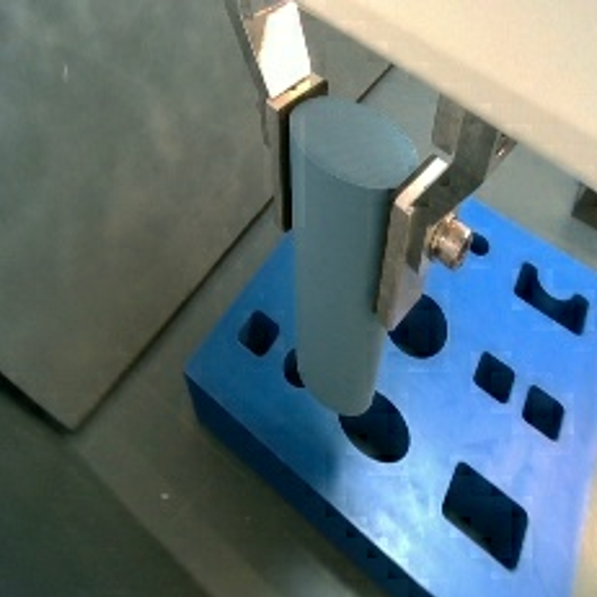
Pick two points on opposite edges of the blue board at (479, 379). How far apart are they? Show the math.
Actual span ≈ 24.4 cm
Edge pixels: (338, 546), (577, 264)
Apparent span = √((577 - 338)² + (546 - 264)²) = 370 px
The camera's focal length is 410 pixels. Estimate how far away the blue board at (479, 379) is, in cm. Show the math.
Depth = focal length × actual span / apparent span = 410 × 24.4 / 370 = 27.0 cm
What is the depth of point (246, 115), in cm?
36.7
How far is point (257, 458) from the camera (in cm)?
25.5
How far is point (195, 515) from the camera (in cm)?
26.0
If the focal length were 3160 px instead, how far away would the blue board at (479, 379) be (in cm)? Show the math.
Depth = focal length × actual span / apparent span = 3160 × 24.4 / 370 = 208.4 cm
